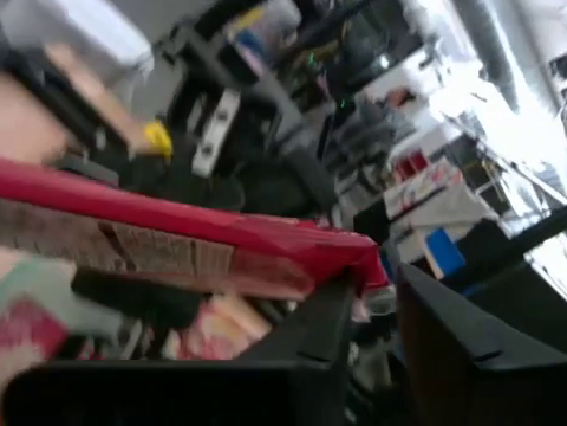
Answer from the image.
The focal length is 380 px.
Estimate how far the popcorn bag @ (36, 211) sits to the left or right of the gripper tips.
To be in line with the popcorn bag @ (36, 211), the fingertips should slide 7.2 centimetres left.
